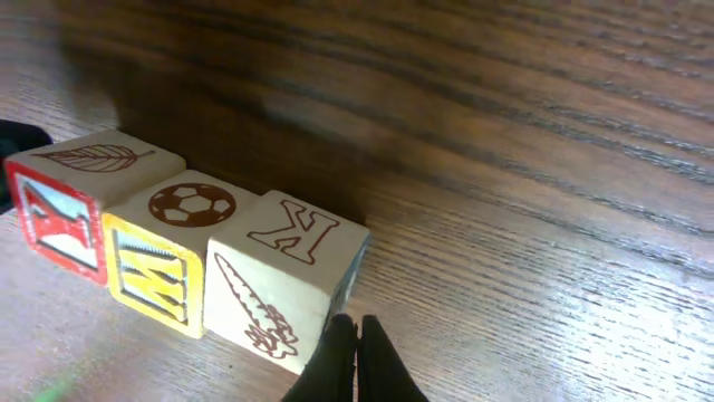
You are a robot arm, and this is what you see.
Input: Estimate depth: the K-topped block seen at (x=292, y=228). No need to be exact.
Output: That's 91 mm.
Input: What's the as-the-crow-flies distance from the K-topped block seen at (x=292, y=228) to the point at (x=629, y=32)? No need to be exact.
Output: They're about 82 mm apart.
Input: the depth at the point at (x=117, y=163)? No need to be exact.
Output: It's about 101 mm away.
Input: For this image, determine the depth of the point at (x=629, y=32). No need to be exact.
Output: 70 mm, roughly.
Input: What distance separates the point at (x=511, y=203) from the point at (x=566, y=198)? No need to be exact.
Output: The distance is about 12 mm.
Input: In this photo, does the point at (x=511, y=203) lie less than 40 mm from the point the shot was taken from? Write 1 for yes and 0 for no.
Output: 0
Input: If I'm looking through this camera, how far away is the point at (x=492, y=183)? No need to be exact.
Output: Depth: 89 mm.
